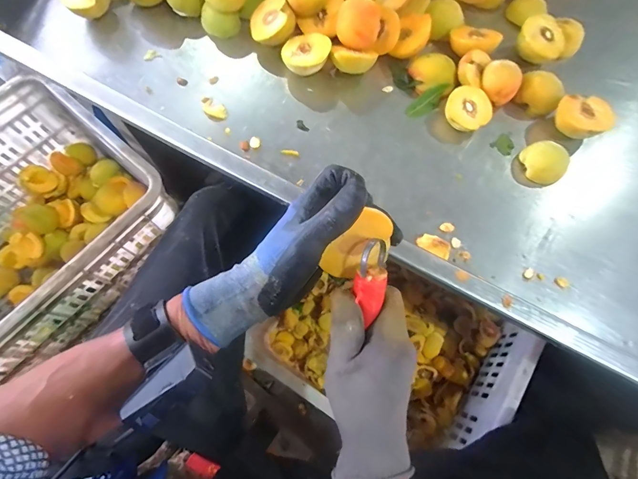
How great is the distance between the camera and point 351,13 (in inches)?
17.97

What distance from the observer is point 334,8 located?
48.6cm

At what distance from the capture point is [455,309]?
0.63 meters

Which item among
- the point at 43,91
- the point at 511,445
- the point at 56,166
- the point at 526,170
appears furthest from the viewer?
the point at 56,166

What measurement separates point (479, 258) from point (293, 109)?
0.30 metres

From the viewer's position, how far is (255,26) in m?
0.49

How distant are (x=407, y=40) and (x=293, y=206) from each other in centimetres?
32.8

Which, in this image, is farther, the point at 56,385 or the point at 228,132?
the point at 228,132

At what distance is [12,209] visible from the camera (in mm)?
763

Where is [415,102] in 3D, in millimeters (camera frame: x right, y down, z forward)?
(129, -183, 480)

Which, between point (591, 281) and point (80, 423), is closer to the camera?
point (80, 423)

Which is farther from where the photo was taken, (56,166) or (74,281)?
(56,166)

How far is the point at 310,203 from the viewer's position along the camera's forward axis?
0.957 ft

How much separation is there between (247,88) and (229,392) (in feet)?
1.28

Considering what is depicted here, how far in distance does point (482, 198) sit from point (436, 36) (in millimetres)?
245

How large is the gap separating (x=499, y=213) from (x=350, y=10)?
314 millimetres

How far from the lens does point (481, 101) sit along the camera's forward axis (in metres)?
0.45

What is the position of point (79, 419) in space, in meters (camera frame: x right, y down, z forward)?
(-0.178, 0.134, 0.268)

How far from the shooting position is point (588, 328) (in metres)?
0.37

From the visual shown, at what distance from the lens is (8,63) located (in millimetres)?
654

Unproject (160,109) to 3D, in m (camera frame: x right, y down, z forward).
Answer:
(-0.205, -0.167, 0.465)

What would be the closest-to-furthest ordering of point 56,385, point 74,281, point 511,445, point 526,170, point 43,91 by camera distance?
point 56,385 < point 511,445 < point 526,170 < point 74,281 < point 43,91

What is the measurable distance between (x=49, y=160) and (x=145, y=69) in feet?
1.42
